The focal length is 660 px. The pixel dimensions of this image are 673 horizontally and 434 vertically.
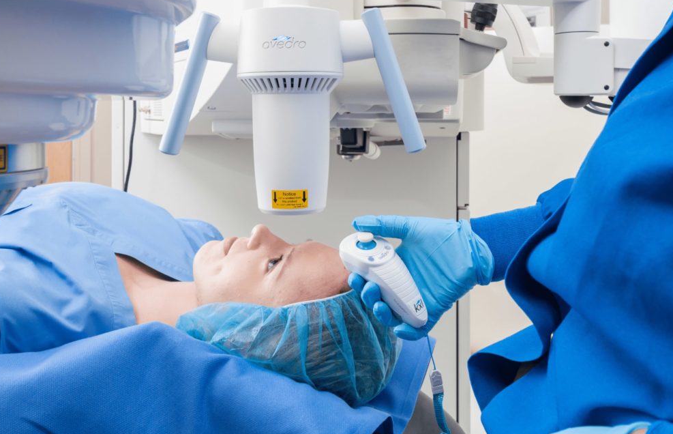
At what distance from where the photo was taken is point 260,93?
80 cm

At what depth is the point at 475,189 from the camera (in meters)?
2.66

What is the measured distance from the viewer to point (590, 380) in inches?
26.7

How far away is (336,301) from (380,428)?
235mm

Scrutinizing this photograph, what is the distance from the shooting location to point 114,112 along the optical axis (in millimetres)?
1873

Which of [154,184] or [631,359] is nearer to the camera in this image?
[631,359]

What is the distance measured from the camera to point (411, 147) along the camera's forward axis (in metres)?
0.86

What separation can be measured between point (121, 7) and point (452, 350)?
5.29 feet

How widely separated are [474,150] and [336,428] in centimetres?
182

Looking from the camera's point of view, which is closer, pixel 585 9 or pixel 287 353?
pixel 585 9

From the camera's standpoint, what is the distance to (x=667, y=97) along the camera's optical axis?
626 mm

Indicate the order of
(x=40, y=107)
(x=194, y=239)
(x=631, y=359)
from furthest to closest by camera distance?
(x=194, y=239)
(x=631, y=359)
(x=40, y=107)

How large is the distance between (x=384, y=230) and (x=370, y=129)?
1.77ft

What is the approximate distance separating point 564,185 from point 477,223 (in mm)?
162

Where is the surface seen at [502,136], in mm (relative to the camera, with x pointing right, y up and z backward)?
(652, 318, -2599)

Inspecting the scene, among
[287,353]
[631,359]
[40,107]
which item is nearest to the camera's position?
[40,107]

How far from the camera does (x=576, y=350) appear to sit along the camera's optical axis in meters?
0.71

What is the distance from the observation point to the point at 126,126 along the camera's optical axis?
1874mm

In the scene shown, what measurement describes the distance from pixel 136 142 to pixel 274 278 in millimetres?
831

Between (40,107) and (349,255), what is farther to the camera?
(349,255)

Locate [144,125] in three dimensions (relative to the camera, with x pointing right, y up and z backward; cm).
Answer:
(-53, 25, -182)

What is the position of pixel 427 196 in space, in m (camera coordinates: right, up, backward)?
(0.26, 0.06, -1.88)

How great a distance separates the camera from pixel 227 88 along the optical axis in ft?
3.91
